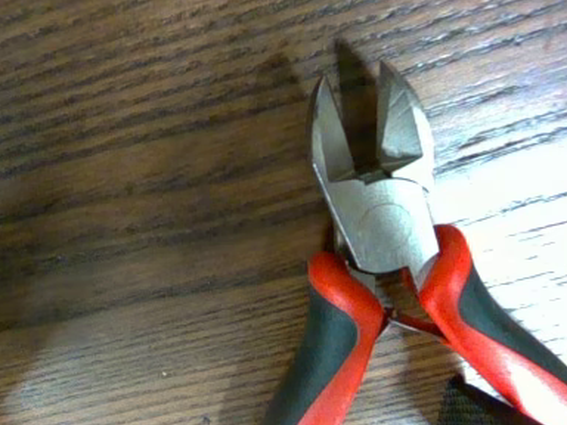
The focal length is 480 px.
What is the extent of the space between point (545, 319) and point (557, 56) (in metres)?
0.05

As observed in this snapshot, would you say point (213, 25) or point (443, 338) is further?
point (443, 338)

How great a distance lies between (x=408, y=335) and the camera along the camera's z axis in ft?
0.31

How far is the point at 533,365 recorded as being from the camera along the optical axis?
8.5 centimetres

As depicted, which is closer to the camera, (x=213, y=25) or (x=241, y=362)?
(x=213, y=25)

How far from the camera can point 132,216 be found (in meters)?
0.08

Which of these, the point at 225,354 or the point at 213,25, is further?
the point at 225,354

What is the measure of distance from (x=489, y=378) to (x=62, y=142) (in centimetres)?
8.0

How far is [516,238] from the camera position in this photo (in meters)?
0.09

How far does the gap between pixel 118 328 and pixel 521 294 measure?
0.243ft

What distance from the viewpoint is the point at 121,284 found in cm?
8.2

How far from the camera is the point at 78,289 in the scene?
0.08 meters

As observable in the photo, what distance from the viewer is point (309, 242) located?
3.30 inches

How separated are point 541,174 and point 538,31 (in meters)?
0.02

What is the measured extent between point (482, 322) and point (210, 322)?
0.148ft

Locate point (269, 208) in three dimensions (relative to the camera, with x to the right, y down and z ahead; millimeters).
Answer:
(-3, -1, 80)

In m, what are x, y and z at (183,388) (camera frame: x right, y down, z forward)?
(-0.020, 0.035, 0.093)

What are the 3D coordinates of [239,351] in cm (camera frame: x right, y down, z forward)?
(-0.9, 2.7, 9.1)

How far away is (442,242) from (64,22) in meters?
0.06

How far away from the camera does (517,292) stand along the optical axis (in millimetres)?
94

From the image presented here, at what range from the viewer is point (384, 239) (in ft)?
0.24
